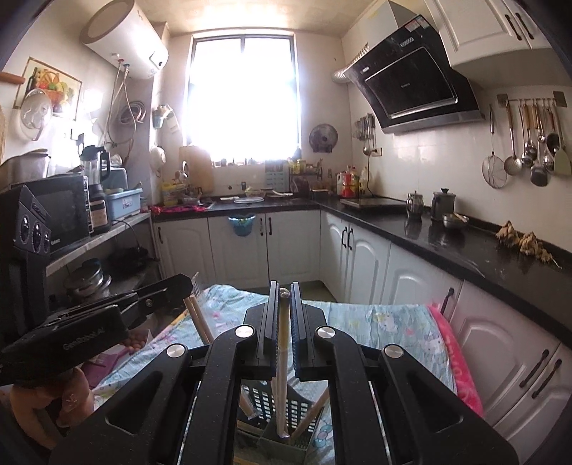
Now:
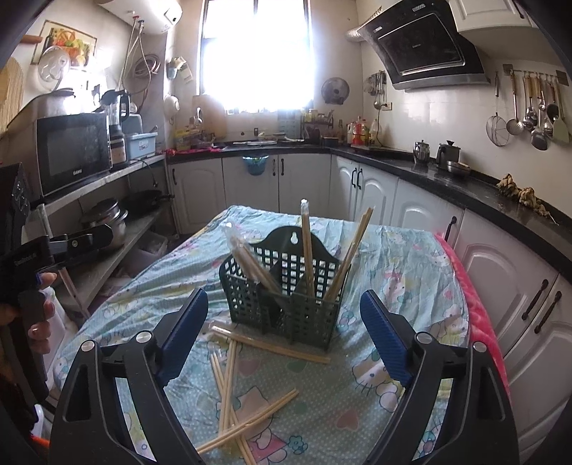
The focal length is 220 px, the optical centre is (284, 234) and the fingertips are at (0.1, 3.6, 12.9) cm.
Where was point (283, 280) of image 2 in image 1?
[257, 406]
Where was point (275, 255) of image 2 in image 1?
[246, 388]
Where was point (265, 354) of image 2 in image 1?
out of view
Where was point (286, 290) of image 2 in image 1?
[262, 412]
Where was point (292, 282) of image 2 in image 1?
[266, 408]
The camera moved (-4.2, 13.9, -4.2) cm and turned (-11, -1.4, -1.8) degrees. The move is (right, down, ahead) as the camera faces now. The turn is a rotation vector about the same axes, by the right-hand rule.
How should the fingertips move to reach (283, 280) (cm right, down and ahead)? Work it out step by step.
Same point in image 1: (257, 406)
Lens distortion: too large to triangulate
Estimated depth: about 36.2 cm
Right of the camera = (x - centre x) * depth / focal length = (283 - 284) * 36.2 / 220 = -0.2 cm
Down from the camera = (y - centre y) * depth / focal length = (280 - 234) * 36.2 / 220 = 7.6 cm
From the fingertips = (right, down, depth) - fingertips = (-0.2, 7.6, 36.2) - (0.1, 3.6, 12.9) = (-0.3, 4.0, 23.3) cm
Would closing now pinch that exact spot? no
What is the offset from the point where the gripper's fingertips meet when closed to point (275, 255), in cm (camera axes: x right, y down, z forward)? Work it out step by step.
Same point in image 1: (246, 388)
Lens distortion: too large to triangulate
Estimated depth: about 35.5 cm
Right of the camera = (x - centre x) * depth / focal length = (275 - 284) * 35.5 / 220 = -1.5 cm
Down from the camera = (y - centre y) * depth / focal length = (255 - 234) * 35.5 / 220 = 3.4 cm
From the fingertips = (right, down, depth) - fingertips = (-1.5, 3.4, 35.5) - (0.1, 3.6, 12.9) = (-1.6, -0.2, 22.6) cm
Would closing now pinch that exact spot? no
